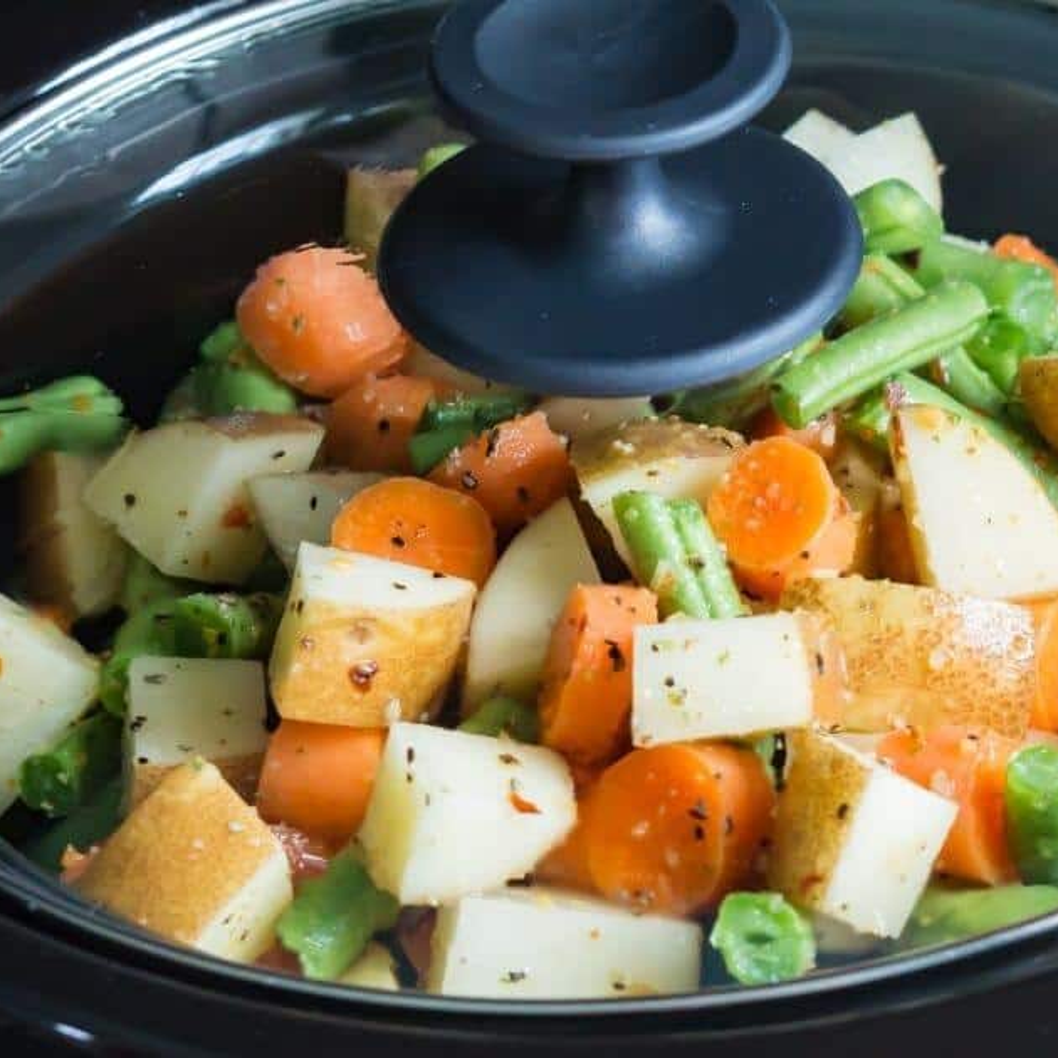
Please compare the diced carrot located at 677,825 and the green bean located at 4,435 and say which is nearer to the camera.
the diced carrot
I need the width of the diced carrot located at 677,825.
approximately 1.1 in
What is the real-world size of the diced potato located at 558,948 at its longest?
approximately 1.5 in
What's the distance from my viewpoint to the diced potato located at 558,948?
approximately 17.3 in
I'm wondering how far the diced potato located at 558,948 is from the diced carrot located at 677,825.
approximately 1.0 in
